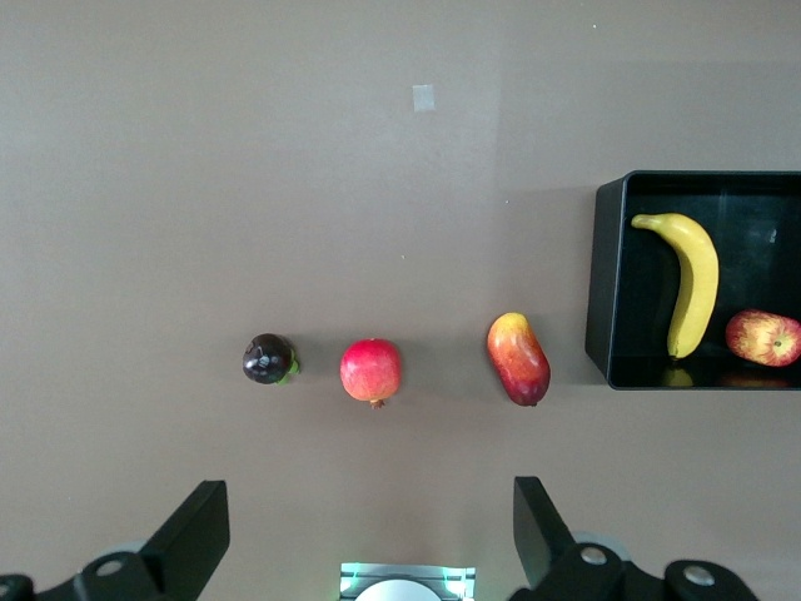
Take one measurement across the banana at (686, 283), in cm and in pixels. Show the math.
Real span ≈ 16.0 cm
Endpoints: (666, 212), (702, 337)
Span in pixels = √((702 - 666)² + (337 - 212)²) = 130 px
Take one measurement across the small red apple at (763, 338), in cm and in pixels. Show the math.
Real span ≈ 6.1 cm
Endpoints: (758, 362), (770, 313)
Span in pixels = √((770 - 758)² + (362 - 313)²) = 50 px
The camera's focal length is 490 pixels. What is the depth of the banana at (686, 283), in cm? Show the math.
Distance = focal length · real span / span in pixels = 490 · 16.0 / 130 = 60.3 cm
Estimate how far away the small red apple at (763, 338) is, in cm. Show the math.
Distance = focal length · real span / span in pixels = 490 · 6.1 / 50 = 59.8 cm
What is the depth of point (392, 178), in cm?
60.0
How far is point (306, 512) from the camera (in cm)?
69.2
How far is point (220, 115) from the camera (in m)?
0.586
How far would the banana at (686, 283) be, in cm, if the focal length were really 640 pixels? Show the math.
Distance = focal length · real span / span in pixels = 640 · 16.0 / 130 = 78.8 cm
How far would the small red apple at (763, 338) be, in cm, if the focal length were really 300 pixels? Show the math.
Distance = focal length · real span / span in pixels = 300 · 6.1 / 50 = 36.6 cm
